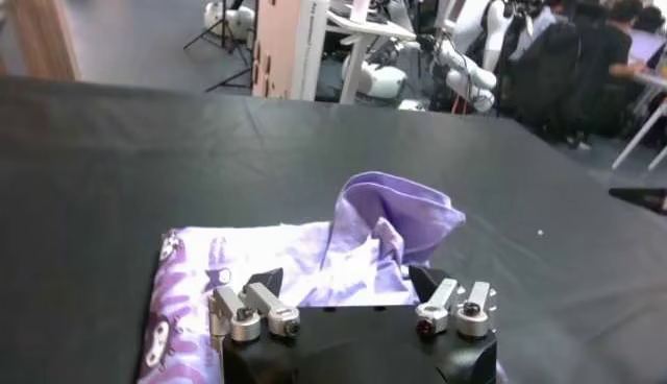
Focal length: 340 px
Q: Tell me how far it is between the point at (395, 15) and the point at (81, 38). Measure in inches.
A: Approximately 95.1 inches.
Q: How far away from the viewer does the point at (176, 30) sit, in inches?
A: Approximately 123.5 inches.
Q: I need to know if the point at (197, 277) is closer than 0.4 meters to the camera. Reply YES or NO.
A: YES.
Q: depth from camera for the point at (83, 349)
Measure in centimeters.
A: Approximately 23.7 centimeters.
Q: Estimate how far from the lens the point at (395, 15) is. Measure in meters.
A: Approximately 2.742 meters.
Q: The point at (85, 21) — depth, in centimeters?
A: Approximately 280.0 centimeters.
